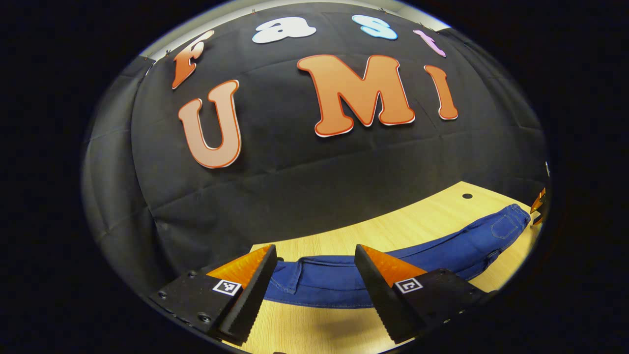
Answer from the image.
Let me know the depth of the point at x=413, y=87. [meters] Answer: 0.388m
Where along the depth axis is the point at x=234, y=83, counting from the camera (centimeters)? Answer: 35.2cm
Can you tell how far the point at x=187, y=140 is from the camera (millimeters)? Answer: 444mm
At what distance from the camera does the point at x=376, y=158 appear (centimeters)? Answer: 50.3cm
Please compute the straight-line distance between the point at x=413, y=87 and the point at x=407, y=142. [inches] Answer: 9.6in
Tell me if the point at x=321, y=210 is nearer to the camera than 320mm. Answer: No
